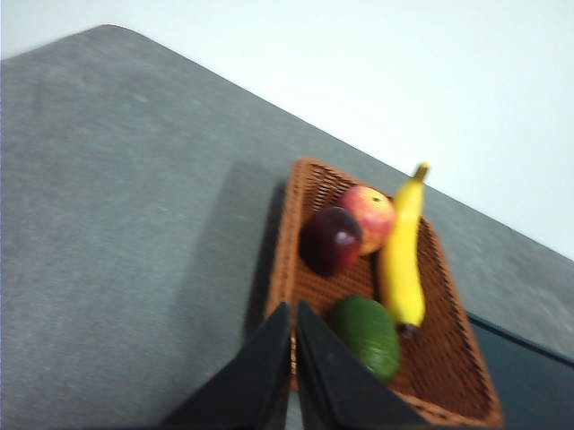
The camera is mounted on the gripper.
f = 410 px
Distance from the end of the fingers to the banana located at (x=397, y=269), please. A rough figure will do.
32 cm
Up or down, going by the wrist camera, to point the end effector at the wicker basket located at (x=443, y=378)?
down
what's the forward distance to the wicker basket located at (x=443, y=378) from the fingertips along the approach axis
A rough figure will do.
17 cm
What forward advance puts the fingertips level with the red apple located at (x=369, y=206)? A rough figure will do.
30 cm
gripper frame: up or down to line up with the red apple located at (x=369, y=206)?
down
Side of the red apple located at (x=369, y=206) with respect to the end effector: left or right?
right
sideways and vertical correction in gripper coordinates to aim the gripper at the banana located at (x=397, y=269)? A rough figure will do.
right: 11 cm / down: 13 cm
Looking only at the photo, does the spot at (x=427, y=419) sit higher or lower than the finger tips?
lower
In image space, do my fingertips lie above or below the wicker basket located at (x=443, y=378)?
above
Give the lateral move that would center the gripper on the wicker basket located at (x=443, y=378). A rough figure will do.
right: 13 cm
